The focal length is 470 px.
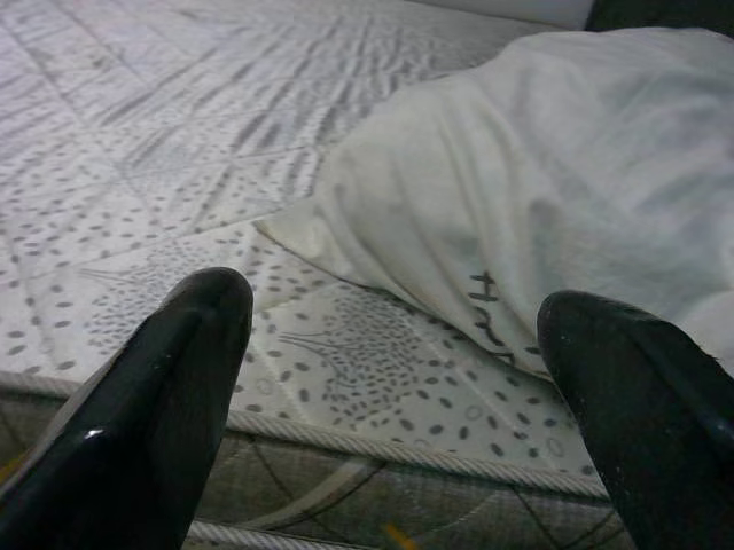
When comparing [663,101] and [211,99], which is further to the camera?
[211,99]

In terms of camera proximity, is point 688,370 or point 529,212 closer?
point 688,370

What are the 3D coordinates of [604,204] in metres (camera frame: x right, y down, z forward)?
(0.125, -0.037, 0.244)

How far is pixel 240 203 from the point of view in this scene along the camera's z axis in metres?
0.416

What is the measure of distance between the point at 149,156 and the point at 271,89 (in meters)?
0.242

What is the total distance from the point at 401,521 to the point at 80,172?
1.291 feet

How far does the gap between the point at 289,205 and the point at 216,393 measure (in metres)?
0.353

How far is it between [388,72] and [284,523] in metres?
0.705

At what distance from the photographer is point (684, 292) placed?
22.3 cm

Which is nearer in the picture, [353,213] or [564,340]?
[564,340]

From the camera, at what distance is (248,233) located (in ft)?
1.268

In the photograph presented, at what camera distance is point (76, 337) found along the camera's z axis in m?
0.283

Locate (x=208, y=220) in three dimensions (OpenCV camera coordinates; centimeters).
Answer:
(-13.5, -4.5, 38.9)

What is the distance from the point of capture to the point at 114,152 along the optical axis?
449mm

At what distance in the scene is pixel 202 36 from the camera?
30.40 inches

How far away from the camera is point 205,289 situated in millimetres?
86

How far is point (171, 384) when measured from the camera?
64 millimetres

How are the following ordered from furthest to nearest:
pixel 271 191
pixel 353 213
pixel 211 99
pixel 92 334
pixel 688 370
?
pixel 211 99, pixel 271 191, pixel 353 213, pixel 92 334, pixel 688 370

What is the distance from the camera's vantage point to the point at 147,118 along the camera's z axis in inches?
20.23

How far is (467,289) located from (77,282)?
262 mm

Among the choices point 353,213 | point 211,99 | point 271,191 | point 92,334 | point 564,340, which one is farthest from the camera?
point 211,99

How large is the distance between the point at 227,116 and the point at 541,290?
0.442 m

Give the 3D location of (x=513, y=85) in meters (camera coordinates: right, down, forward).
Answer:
(0.097, -0.128, 0.313)
